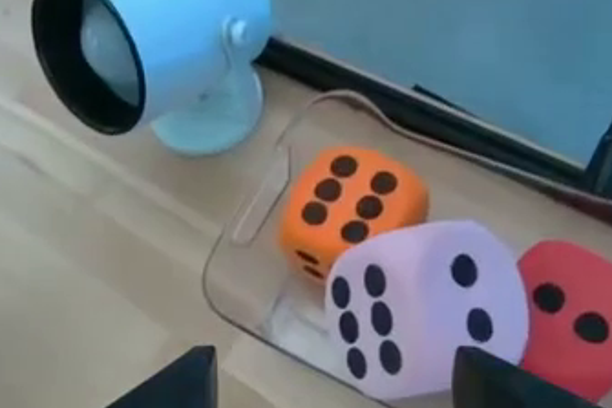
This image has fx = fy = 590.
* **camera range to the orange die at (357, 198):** 38.1 cm
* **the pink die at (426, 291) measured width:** 10.3 cm
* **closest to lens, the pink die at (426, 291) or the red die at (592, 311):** the pink die
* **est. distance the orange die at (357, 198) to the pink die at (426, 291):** 11.4 cm
